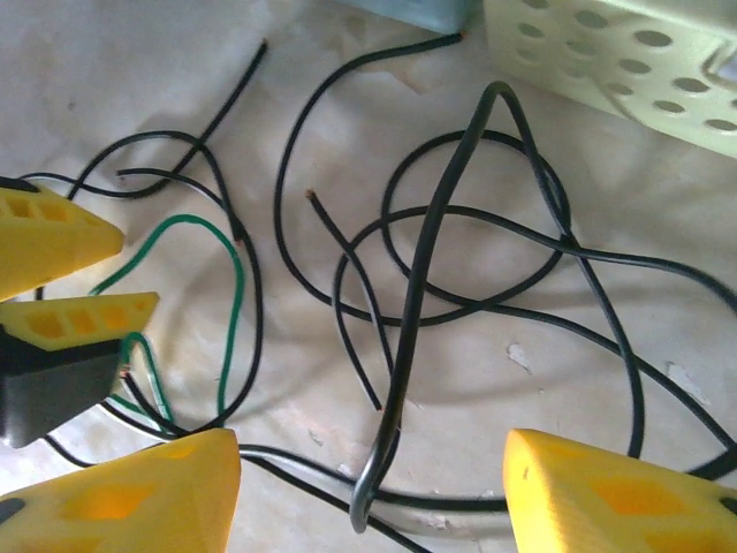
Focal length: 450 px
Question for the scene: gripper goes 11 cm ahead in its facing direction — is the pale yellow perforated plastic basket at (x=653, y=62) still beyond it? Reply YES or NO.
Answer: NO
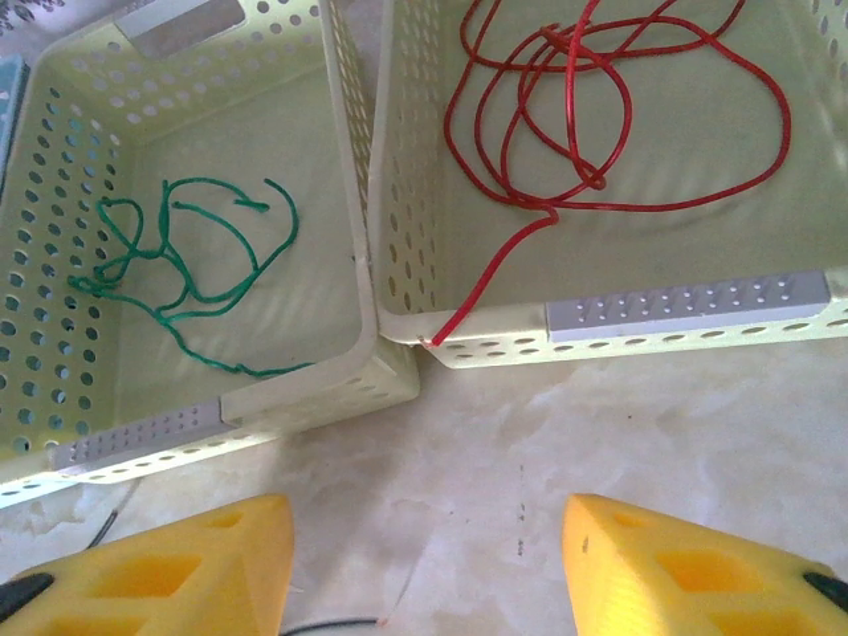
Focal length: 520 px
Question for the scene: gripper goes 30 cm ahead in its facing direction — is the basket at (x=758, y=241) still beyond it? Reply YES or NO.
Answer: NO
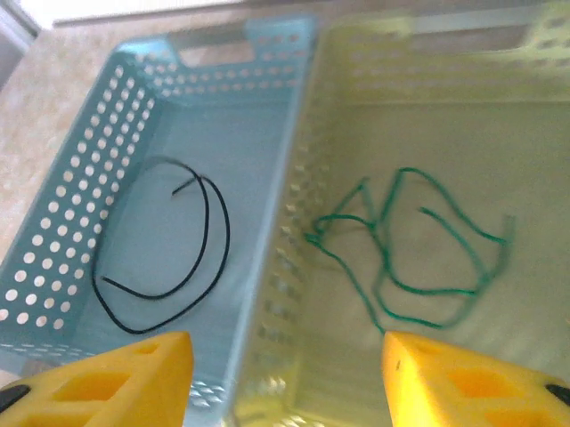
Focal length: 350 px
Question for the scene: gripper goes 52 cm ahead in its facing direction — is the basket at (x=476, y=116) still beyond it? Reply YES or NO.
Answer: NO
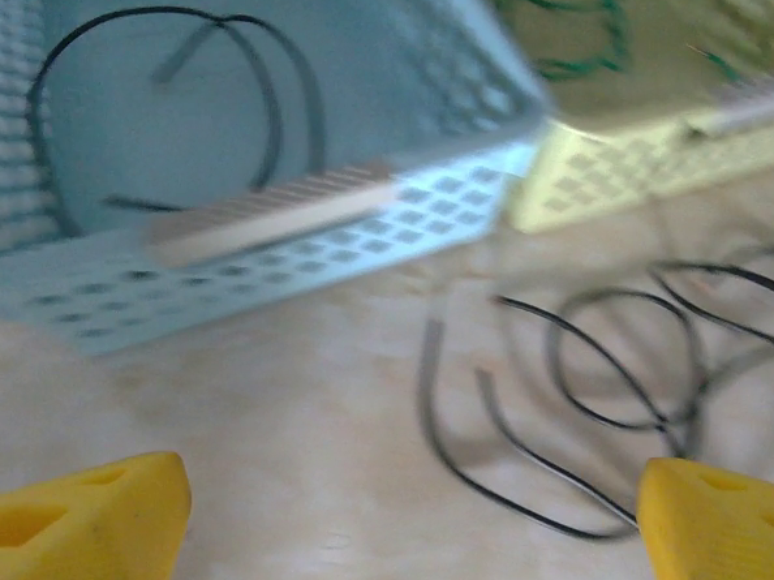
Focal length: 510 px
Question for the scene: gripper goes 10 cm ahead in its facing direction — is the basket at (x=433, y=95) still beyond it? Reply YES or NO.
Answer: YES
